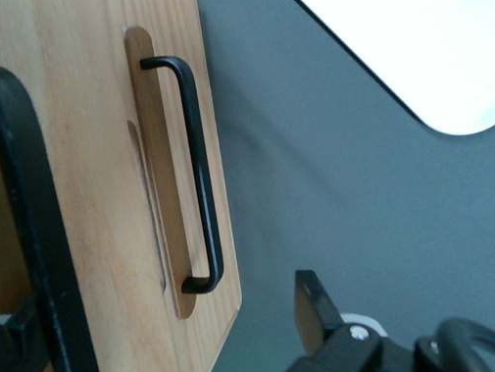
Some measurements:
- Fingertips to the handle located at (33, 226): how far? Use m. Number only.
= 0.070
